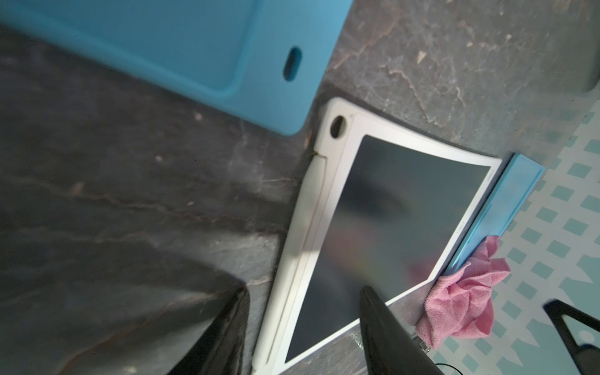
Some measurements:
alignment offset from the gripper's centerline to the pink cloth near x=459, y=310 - Right: 21.3 centimetres and down: 18.4 centimetres
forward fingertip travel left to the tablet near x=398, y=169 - 3.3 centimetres
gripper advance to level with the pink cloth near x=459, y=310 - 11.7 centimetres
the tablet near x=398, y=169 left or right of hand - Right
